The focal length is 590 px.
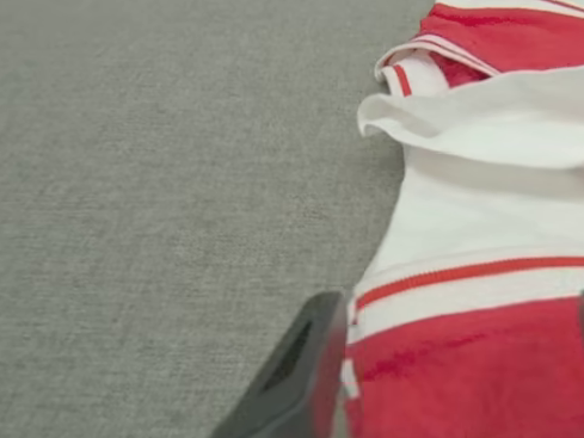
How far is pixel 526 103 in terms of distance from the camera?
0.539 feet

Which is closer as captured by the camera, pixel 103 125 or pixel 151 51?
pixel 103 125

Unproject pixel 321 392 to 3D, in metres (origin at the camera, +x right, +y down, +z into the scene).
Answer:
(0.004, 0.026, 0.089)

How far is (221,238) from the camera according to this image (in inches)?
7.19

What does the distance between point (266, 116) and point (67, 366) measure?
111 millimetres

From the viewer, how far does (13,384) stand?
6.25 inches

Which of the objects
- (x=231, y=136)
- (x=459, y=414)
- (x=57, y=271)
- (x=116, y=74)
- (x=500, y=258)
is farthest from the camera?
(x=116, y=74)

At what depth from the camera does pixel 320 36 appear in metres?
0.283

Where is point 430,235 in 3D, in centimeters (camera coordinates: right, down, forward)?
(3.6, 0.4, 15.4)

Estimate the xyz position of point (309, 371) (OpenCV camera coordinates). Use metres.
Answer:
(0.002, 0.022, 0.086)

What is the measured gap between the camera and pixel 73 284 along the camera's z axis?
7.08 inches

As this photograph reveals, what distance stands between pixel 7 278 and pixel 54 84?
11.4 centimetres

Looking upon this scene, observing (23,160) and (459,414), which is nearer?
(459,414)

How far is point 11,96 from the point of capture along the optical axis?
0.270m

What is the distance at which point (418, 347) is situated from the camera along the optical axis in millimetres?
116

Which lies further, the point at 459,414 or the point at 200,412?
the point at 200,412

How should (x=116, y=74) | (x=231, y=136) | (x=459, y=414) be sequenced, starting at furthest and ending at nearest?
(x=116, y=74)
(x=231, y=136)
(x=459, y=414)

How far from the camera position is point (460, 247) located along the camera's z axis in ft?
0.477

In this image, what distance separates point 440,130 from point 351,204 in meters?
0.036

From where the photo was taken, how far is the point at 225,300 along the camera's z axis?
16.5cm

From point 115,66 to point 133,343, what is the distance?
6.12 inches

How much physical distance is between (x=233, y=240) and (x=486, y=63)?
12.1cm
